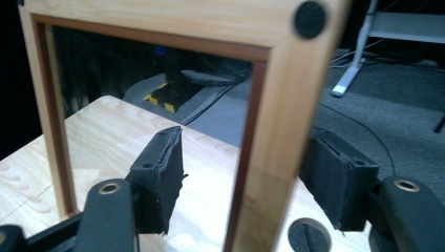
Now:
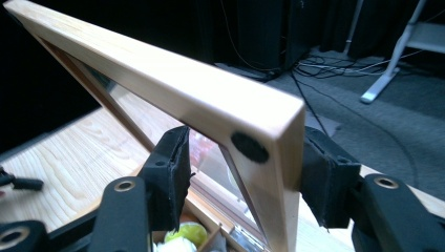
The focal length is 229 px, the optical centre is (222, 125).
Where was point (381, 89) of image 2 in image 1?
[350, 81]
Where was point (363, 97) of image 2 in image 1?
[334, 90]
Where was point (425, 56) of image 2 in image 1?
[387, 44]
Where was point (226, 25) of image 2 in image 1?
hidden
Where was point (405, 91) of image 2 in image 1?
[373, 81]
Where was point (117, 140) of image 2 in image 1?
[38, 187]
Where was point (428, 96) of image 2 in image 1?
[395, 83]
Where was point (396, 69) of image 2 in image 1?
[362, 60]
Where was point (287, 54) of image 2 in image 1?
hidden
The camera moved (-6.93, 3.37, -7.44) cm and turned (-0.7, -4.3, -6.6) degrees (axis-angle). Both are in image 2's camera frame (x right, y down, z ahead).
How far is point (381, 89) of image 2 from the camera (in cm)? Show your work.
In image 1: (350, 81)
Lens distortion: small
Corrected for the turn = (350, 81) rotated by (0.7, 4.3, 6.6) degrees = (379, 93)
Parallax in y = 93 - 89 = 4 px, too small to triangulate
Depth ≈ 149.2 cm
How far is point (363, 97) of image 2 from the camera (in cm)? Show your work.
In image 1: (334, 90)
Lens distortion: small
Corrected for the turn = (334, 90) rotated by (0.7, 4.3, 6.6) degrees = (360, 100)
Parallax in x = 360 - 363 = -3 px, too small to triangulate
Depth ≈ 143.9 cm
